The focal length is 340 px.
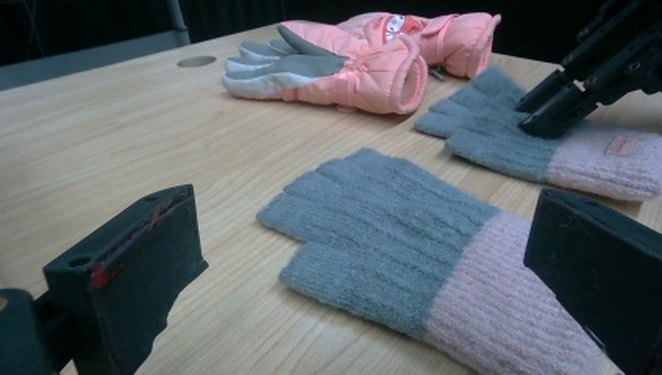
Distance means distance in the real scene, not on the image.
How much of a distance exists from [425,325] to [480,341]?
0.019m

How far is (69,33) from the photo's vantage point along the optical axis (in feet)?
4.203

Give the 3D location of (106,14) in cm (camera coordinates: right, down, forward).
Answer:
(-89.8, -69.3, 134.6)

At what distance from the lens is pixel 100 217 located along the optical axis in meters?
0.199

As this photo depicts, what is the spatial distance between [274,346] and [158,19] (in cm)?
174.8

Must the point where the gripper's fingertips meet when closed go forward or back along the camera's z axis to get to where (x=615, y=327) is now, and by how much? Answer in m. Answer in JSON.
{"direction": "back", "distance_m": 0.045}

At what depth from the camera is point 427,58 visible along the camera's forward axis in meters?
0.350

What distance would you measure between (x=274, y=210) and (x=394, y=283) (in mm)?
80

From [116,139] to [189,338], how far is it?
209 mm

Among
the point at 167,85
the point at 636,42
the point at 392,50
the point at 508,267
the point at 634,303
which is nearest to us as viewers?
the point at 634,303

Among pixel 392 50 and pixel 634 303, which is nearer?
pixel 634 303

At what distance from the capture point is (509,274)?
0.436 ft

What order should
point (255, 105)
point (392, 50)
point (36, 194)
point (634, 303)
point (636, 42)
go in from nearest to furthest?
point (634, 303), point (636, 42), point (36, 194), point (392, 50), point (255, 105)

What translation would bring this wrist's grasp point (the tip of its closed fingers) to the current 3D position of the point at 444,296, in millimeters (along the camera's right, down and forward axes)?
(35, 35, 19)

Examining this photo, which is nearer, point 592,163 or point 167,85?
point 592,163

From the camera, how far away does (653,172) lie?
0.618ft

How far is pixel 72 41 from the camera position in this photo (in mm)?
1299

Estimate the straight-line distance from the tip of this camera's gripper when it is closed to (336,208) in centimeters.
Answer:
7.1

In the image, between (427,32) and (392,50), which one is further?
(427,32)

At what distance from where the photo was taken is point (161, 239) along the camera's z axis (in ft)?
0.243

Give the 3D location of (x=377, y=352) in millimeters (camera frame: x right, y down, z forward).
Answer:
(18, 63, 130)

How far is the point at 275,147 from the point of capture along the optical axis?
256 millimetres

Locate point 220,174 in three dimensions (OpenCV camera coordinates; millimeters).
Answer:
(-75, -9, 231)

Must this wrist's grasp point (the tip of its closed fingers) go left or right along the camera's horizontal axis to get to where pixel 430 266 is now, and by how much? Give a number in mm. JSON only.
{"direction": "right", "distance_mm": 33}

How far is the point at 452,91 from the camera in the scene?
0.329 metres

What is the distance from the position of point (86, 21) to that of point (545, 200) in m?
1.708

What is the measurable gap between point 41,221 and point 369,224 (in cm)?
19.2
